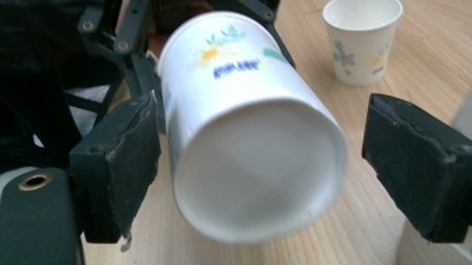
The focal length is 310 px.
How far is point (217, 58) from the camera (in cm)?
10.1
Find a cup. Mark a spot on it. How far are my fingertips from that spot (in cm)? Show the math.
Where the fingertips would meet: pixel (260, 119), depth ≈ 11.2 cm
Cup: pixel (256, 139), depth ≈ 8.6 cm
Ahead = object depth - fingertip depth = 8.6 - 11.2 = -2.6 cm
Right of the fingertips ≈ -0.3 cm
Down from the fingertips ≈ 0.4 cm
Total distance = sqrt(ahead^2 + right^2 + down^2) = sqrt((-2.6)^2 + (-0.3)^2 + 0.4^2) = 2.6 cm
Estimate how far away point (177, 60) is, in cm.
11.7
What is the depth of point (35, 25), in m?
0.288
